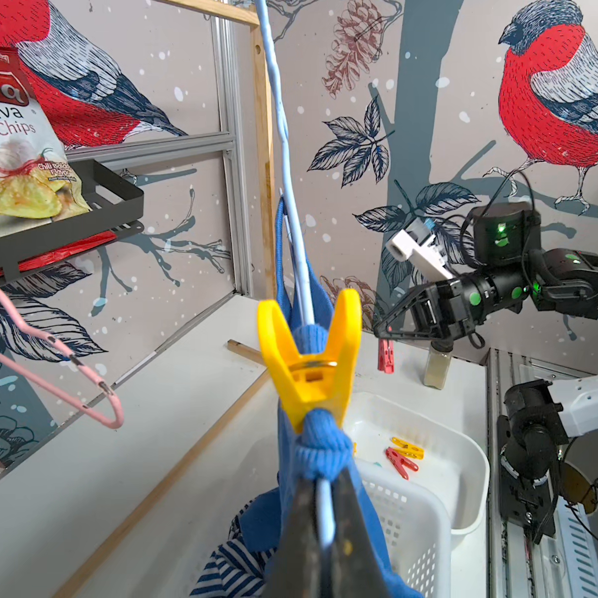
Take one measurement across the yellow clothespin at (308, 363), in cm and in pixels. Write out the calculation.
Real size ≈ 2.4 cm
Edge pixels: (268, 369), (357, 356)
Size in the image = √((357 - 268)² + (369 - 356)²) = 90 px
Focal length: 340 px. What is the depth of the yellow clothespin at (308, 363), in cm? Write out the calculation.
Depth = focal length × real size / size in the image = 340 × 2.4 / 90 = 9.1 cm
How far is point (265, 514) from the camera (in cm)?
39.0
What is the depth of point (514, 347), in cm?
82.2
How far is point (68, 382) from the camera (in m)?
0.654
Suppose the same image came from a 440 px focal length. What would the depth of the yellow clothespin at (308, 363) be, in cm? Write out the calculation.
Depth = focal length × real size / size in the image = 440 × 2.4 / 90 = 11.7 cm
